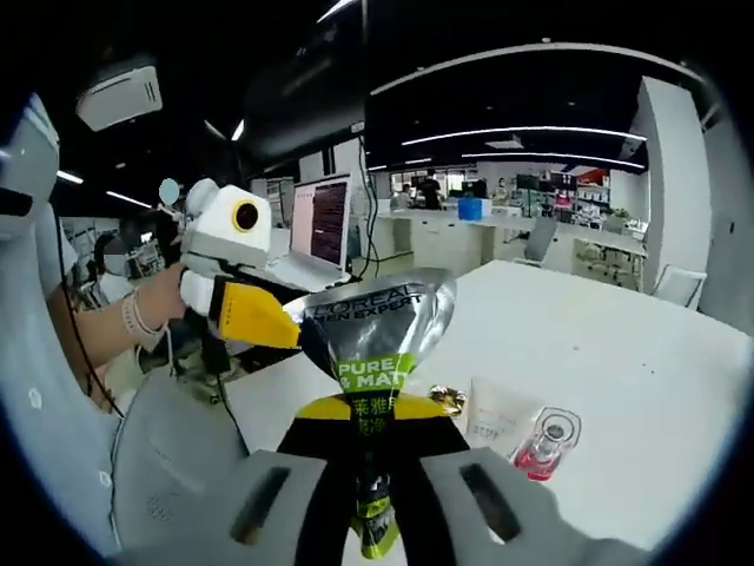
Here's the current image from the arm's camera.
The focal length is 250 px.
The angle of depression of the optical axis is 20°.
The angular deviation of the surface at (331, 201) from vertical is 11°.
